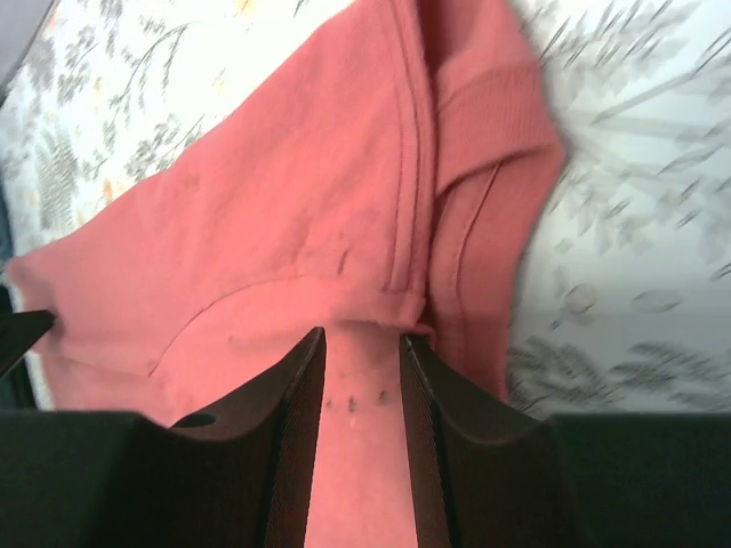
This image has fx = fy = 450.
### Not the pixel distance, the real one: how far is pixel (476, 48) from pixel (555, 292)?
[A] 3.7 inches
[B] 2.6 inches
B

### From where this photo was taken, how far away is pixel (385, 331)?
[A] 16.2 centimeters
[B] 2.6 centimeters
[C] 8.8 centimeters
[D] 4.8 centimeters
A

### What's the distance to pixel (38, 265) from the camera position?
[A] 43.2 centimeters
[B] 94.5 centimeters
A

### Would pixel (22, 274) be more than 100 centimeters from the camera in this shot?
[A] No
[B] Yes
A

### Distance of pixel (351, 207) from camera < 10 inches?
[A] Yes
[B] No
A

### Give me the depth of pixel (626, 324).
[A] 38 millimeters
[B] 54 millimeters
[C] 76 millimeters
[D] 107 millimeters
D

